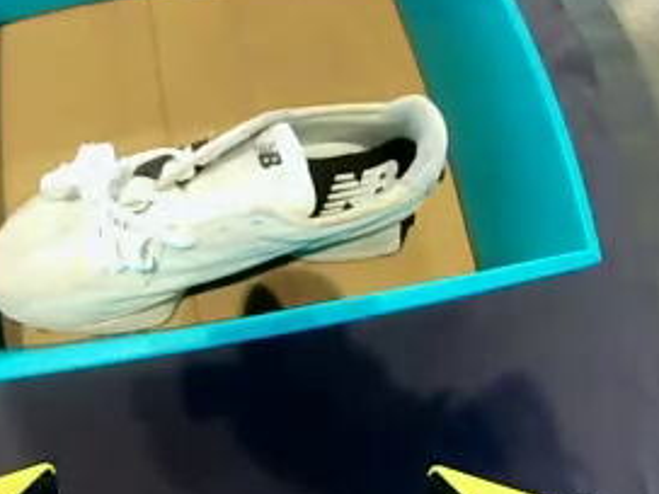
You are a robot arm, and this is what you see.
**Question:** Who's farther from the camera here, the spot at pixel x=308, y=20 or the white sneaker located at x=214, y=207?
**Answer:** the spot at pixel x=308, y=20

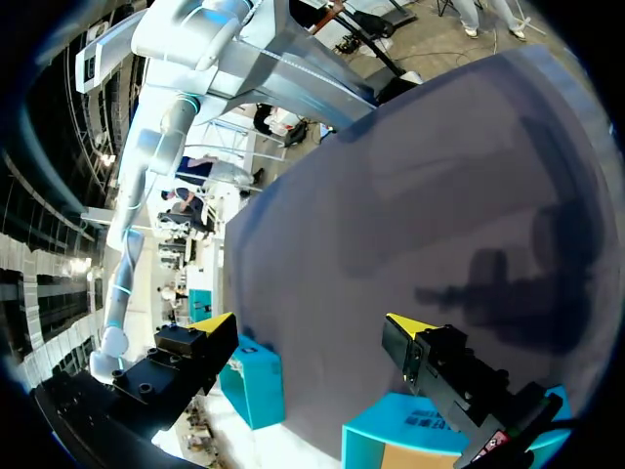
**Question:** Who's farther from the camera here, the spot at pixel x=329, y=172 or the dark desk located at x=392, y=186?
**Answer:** the spot at pixel x=329, y=172

